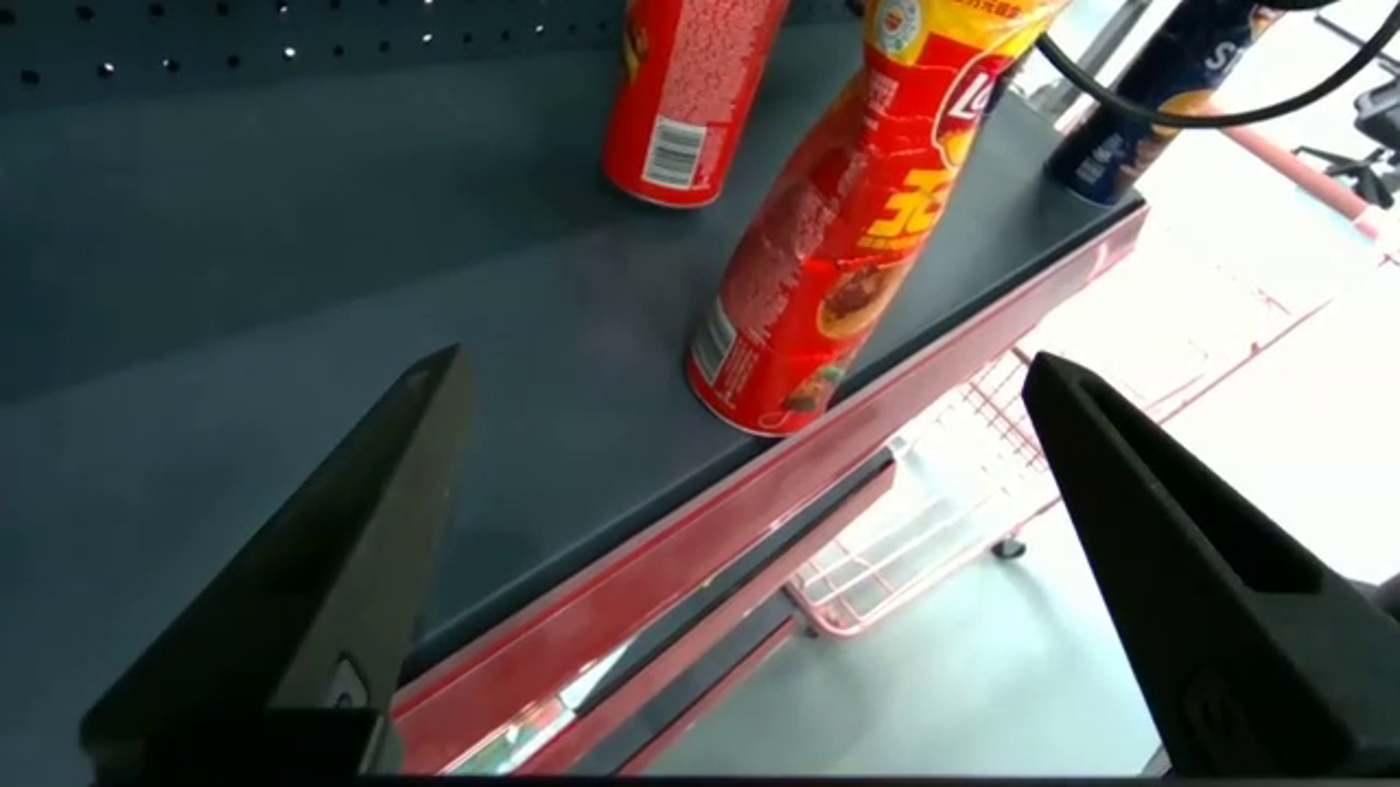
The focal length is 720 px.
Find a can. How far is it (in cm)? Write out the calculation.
Location: (696, 42)
Opposite edges: (622, 87), (750, 107)
Span in the image = sqrt((750 - 622)^2 + (107 - 87)^2) = 130 px
Real span: about 6.0 cm
Distance = focal length * real span / span in the image = 720 * 6.0 / 130 = 33.2 cm
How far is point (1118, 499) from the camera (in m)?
0.100
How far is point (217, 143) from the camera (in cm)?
31.3
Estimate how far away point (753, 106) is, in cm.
48.1
